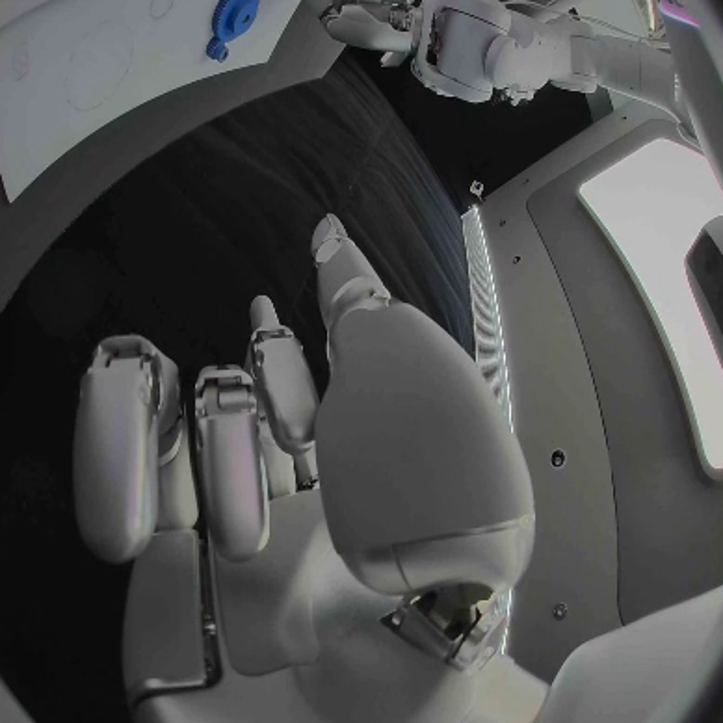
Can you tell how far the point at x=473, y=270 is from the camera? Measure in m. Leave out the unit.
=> 2.29
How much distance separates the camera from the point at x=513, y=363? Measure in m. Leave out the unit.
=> 1.56
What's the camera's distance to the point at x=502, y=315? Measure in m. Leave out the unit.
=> 1.80
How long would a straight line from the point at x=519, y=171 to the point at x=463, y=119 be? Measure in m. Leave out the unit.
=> 0.85
